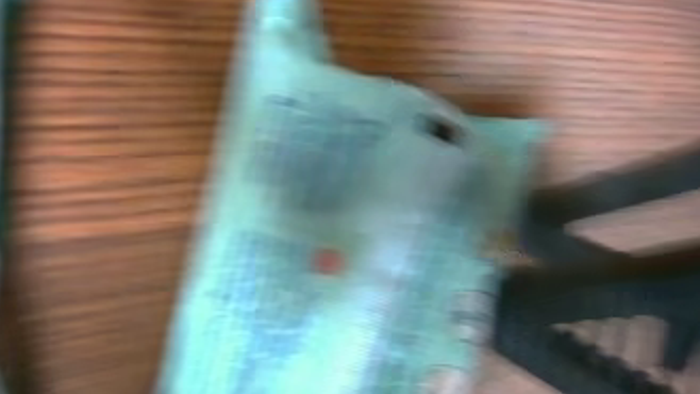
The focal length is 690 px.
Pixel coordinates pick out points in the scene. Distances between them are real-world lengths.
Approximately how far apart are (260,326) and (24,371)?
0.048 meters

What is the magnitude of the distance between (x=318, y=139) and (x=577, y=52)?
0.096m

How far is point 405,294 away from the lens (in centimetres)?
15.5

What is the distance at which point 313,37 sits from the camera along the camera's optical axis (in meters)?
0.162

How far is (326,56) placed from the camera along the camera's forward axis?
0.164m

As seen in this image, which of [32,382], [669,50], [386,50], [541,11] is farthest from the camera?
[669,50]

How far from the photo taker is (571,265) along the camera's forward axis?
0.426 ft

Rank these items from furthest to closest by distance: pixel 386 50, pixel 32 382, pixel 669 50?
1. pixel 669 50
2. pixel 386 50
3. pixel 32 382

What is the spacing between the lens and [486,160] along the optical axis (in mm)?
162

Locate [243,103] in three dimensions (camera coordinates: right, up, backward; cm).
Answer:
(-2.1, 1.8, -14.1)

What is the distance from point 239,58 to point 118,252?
0.160ft

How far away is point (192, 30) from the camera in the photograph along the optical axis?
0.490ft

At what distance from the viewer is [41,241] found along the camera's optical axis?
14.1 cm

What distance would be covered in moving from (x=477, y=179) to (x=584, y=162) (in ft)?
0.210

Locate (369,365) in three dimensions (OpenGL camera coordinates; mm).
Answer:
(5, -39, -155)

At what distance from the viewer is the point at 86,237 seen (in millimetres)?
145

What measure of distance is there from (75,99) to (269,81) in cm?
3.8

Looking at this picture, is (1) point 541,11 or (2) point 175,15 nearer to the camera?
(2) point 175,15

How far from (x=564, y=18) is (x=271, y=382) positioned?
128 mm

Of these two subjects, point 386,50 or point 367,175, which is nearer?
point 367,175

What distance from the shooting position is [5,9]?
0.133 meters

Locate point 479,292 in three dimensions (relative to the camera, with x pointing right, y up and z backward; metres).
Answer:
(0.031, -0.023, -0.162)

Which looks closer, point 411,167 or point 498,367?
point 411,167
